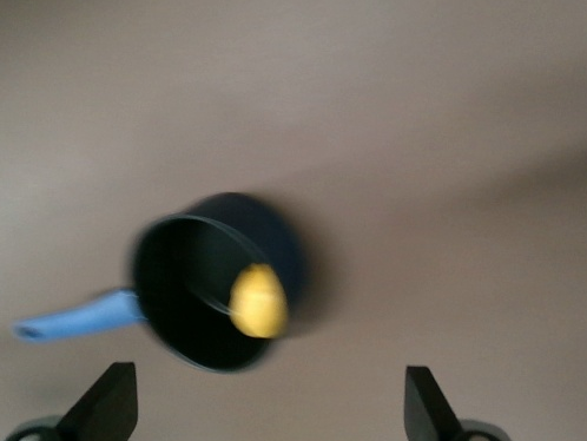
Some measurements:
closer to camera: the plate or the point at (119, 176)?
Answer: Not visible.
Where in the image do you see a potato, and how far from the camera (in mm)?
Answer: (259, 301), 447 millimetres
